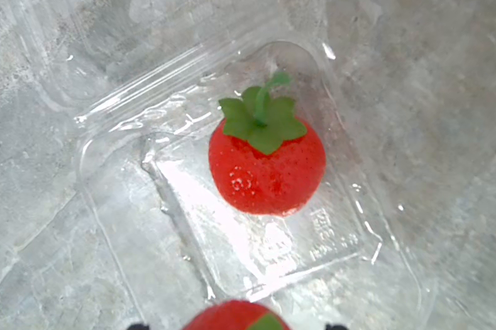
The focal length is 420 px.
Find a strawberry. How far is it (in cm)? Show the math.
Location: (264, 147)
Edges: (236, 98), (293, 212)
Apparent size = sqrt((293 - 236)^2 + (212 - 98)^2) = 127 px
Physical size: about 4.1 cm
Distance = focal length * physical size / apparent size = 420 * 4.1 / 127 = 13.6 cm
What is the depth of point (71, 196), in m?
0.19
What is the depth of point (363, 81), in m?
0.16
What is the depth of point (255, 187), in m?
0.14
